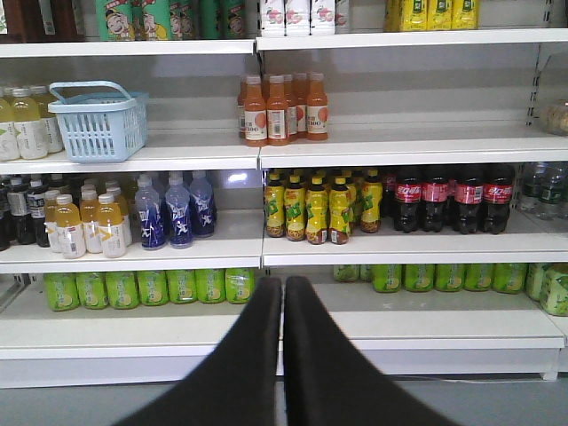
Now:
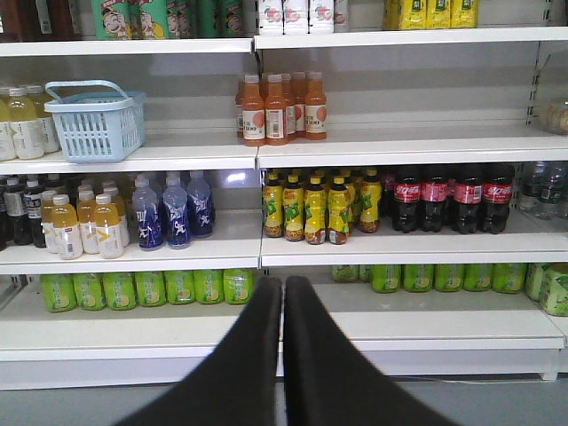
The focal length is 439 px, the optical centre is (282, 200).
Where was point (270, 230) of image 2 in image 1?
[271, 230]
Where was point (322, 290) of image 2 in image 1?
[323, 290]
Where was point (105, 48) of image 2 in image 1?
[108, 49]
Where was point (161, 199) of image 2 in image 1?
[163, 199]
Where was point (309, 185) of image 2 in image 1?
[310, 186]
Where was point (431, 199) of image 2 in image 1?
[432, 199]
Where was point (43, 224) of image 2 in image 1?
[46, 223]
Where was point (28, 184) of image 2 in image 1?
[32, 183]
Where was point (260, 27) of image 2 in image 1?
[262, 28]
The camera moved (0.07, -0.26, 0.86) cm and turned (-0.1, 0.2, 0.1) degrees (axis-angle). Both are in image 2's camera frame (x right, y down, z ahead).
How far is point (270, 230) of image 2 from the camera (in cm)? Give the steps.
Match in image 1: (271, 230)
Lens distortion: small
Corrected for the turn = (271, 230) rotated by (0.1, -0.2, -0.1) degrees = (270, 229)
Shift in y = 229 - 230 = -1 px, too small to triangulate
Depth by eye: about 135.4 cm
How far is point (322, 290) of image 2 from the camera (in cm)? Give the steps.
Match in image 1: (323, 290)
Lens distortion: small
Corrected for the turn = (323, 290) rotated by (0.1, -0.2, -0.1) degrees = (322, 289)
Shift in y = 289 - 290 = -1 px, too small to triangulate
Depth by eye: about 151.8 cm
